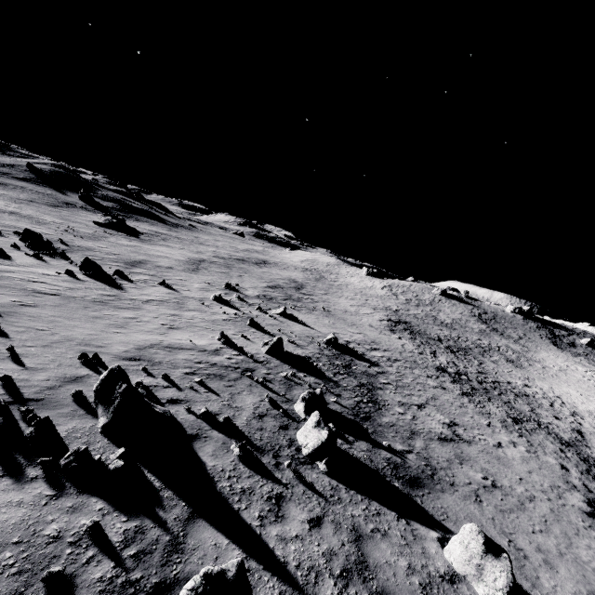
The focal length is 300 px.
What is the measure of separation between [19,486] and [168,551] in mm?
2973

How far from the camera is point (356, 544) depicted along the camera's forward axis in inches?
284

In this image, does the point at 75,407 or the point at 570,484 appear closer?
the point at 75,407

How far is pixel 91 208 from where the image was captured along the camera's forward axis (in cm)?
7606

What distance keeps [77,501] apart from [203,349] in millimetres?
10785

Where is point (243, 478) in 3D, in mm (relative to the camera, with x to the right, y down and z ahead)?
(-1454, 4834, 7953)

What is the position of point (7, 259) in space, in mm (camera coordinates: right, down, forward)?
(-20731, -2695, 21297)

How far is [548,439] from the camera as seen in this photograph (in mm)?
20922

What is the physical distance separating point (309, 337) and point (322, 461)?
16.7 meters

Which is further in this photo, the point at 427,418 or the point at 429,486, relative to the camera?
the point at 427,418

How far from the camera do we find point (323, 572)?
6.16 m

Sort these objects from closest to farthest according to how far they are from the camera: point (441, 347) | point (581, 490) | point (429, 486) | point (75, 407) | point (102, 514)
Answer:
point (102, 514)
point (75, 407)
point (429, 486)
point (581, 490)
point (441, 347)

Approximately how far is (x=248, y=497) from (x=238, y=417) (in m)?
3.61

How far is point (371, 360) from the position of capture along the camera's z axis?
25641 mm

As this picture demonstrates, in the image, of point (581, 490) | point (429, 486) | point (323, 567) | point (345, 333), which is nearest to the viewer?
point (323, 567)

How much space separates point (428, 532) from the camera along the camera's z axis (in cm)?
866

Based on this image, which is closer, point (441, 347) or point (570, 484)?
point (570, 484)

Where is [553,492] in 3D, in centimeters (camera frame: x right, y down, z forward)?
(1214, 923, 1410)

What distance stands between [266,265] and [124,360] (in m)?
63.2

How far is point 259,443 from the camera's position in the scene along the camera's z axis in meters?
9.75

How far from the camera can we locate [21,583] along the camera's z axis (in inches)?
164

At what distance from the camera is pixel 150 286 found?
26656 millimetres

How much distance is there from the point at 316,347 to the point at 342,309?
920 inches
